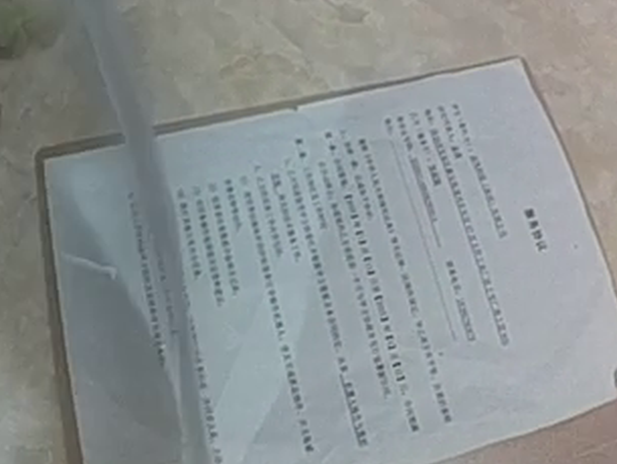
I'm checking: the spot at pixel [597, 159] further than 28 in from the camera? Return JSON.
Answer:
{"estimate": false}
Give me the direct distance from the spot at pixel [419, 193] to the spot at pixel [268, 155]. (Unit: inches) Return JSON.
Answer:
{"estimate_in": 3.4}
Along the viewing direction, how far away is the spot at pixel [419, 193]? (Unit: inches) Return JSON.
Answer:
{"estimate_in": 15.0}
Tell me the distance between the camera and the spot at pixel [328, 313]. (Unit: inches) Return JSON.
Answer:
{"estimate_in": 13.9}
